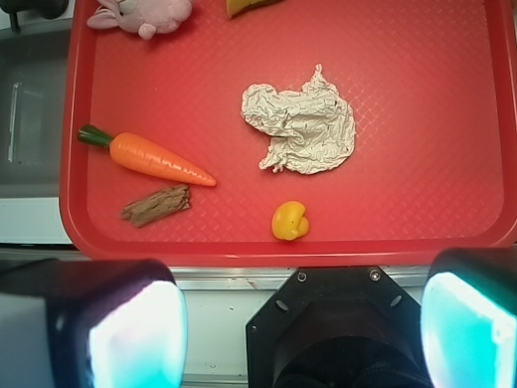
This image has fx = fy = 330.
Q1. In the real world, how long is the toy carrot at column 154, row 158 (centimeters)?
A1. Around 13 cm.

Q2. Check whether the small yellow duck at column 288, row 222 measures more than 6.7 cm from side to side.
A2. Nope.

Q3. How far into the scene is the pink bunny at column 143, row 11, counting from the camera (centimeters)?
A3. Around 28 cm.

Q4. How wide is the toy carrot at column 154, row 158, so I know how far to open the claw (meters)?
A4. Around 0.03 m.

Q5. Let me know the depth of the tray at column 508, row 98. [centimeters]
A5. Around 28 cm.

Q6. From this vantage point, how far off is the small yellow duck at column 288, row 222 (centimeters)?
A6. Around 26 cm.

